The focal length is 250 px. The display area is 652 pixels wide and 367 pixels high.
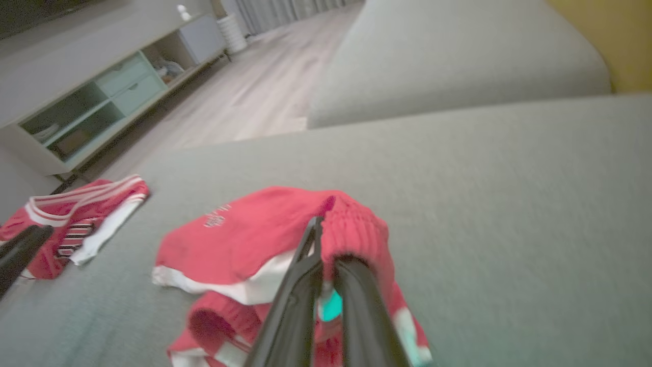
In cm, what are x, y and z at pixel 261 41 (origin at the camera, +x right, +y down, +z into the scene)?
(-79.8, -200.7, 304.5)

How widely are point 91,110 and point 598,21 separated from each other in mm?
2497

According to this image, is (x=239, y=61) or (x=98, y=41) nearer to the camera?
(x=98, y=41)

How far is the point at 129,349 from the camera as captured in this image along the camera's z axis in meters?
0.234

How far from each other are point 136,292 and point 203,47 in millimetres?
2870

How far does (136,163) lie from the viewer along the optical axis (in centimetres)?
163.4

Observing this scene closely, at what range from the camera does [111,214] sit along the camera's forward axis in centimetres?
42.3

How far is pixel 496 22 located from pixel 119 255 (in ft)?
2.606

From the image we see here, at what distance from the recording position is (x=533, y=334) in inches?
5.73

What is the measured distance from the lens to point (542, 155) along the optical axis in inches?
8.97

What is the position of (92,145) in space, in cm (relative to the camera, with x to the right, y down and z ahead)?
(-161.7, -41.0, 168.3)

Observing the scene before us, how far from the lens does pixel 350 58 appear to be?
616mm

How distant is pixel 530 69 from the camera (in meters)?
0.397

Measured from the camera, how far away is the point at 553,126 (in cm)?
25.3

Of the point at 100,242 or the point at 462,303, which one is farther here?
the point at 100,242

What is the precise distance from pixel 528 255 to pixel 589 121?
0.190m

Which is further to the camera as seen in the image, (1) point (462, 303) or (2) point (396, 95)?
(2) point (396, 95)

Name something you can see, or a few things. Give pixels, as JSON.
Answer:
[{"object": "waistband", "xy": [357, 229]}]
